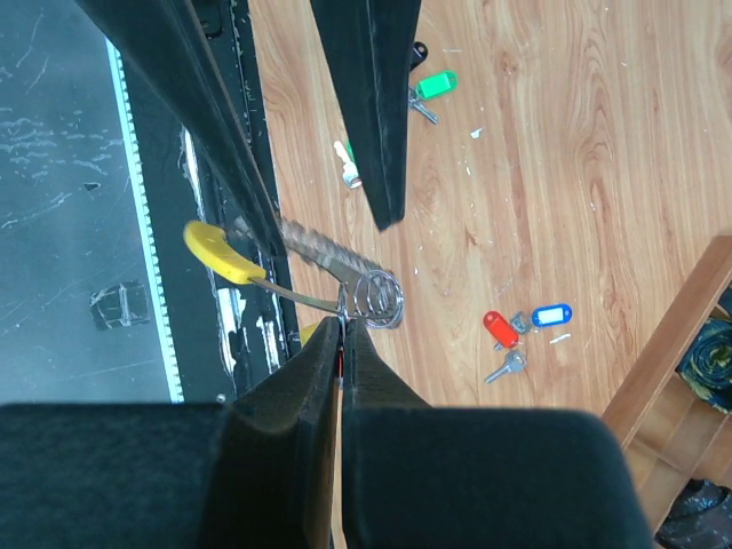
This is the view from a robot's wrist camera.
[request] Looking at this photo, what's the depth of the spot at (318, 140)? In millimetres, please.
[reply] 479 millimetres
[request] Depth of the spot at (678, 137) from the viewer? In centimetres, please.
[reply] 51.3 centimetres
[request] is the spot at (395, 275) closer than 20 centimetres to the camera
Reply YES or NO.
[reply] NO
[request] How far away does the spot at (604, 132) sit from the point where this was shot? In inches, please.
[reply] 19.9 inches
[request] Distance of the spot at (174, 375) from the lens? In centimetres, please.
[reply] 47.7 centimetres
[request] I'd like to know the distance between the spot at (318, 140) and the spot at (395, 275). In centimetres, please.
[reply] 16.7 centimetres
